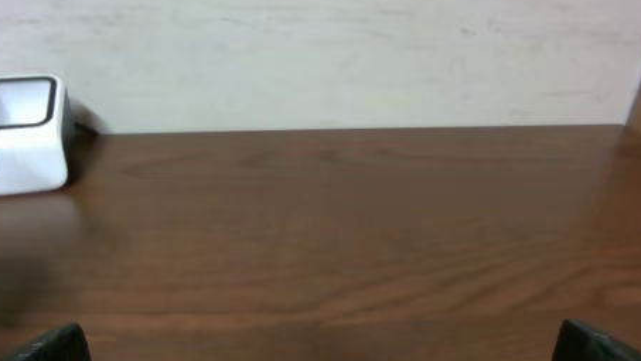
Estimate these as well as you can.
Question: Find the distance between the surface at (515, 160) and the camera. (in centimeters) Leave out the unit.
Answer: 54.8

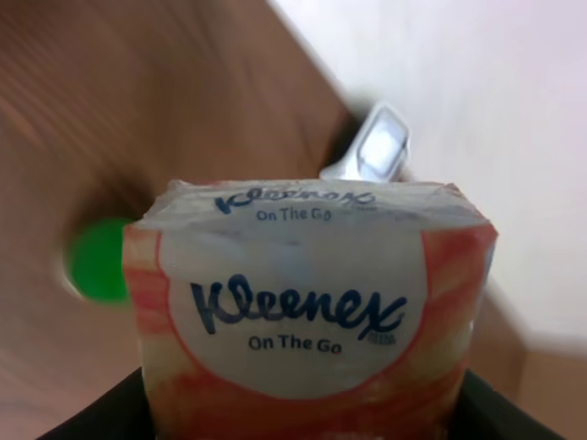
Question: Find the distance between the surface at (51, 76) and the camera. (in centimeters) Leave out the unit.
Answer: 37.1

